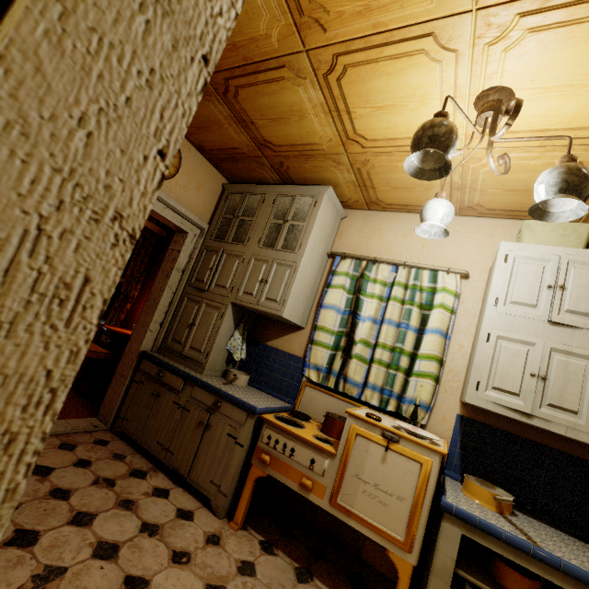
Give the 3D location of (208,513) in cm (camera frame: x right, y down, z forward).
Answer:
(-63, 160, 214)

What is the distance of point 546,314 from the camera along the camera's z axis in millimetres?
1800

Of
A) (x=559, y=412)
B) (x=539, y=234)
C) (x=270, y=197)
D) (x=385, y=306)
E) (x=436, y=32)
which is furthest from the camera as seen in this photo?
(x=270, y=197)

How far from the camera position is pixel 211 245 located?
10.6 ft

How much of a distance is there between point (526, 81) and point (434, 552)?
8.11ft

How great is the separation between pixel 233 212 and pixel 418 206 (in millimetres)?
1898

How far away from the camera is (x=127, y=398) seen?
9.45 feet

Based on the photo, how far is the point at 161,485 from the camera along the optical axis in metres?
2.29

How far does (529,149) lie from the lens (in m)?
1.81

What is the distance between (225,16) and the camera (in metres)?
0.55

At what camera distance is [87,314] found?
0.45 meters

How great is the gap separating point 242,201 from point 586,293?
9.54ft

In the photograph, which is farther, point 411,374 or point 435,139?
point 411,374

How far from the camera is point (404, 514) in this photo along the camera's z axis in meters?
1.68

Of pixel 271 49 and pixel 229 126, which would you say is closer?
pixel 271 49

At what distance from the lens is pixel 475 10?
4.13ft

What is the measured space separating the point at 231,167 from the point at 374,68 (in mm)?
1924

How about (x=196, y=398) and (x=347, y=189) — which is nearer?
(x=196, y=398)

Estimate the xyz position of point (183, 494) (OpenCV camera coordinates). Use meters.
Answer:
(-0.85, 1.54, 2.27)

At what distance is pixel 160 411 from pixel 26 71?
2.80 metres

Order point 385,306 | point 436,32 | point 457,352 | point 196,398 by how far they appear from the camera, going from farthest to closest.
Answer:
point 385,306 → point 196,398 → point 457,352 → point 436,32

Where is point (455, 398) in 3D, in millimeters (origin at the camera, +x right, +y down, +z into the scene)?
(1242, 801, 2277)

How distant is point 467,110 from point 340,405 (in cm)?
229
